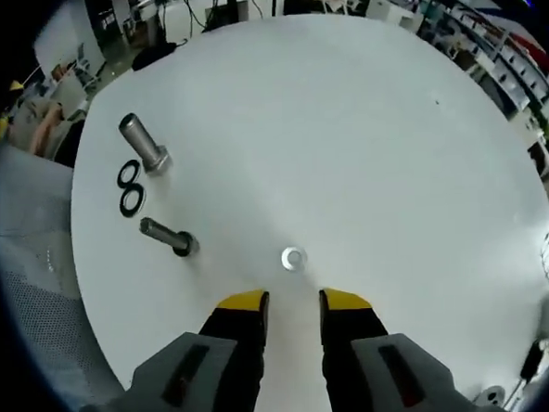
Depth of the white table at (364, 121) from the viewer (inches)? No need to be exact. Roughly 8 inches.
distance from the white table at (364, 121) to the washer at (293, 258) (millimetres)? Roughly 169 millimetres in a straight line.
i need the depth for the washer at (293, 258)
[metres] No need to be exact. Looks like 0.14 metres.
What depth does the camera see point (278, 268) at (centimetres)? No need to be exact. That's 14 centimetres.
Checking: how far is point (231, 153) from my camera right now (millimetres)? That's 175 millimetres.
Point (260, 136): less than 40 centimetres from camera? Yes
